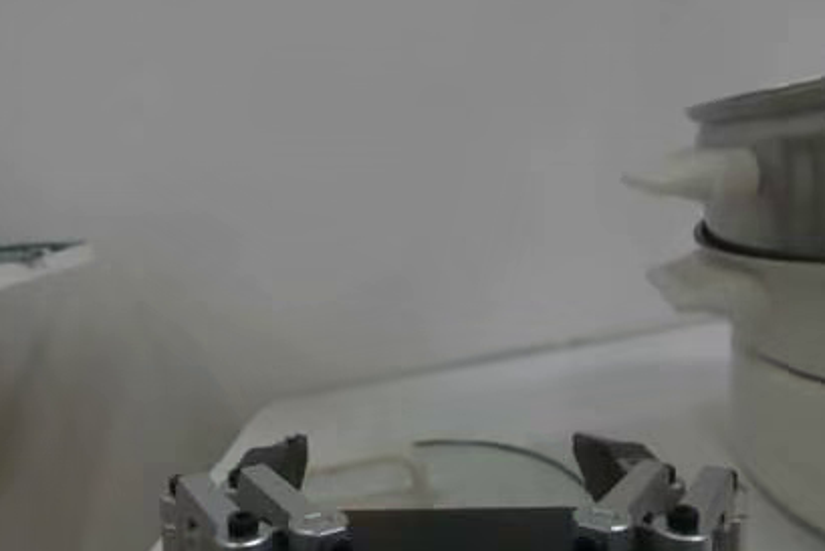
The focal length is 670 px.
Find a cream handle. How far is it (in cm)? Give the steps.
Location: (704, 174)
Opposite edges: (622, 176), (759, 176)
Size in the image = 759 - 622 = 137 px
Physical size ≈ 6.4 cm
Distance = focal length · physical size / size in the image = 670 · 6.4 / 137 = 31.3 cm
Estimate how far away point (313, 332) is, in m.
0.729
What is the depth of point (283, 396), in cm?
75.0
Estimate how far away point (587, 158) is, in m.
0.659
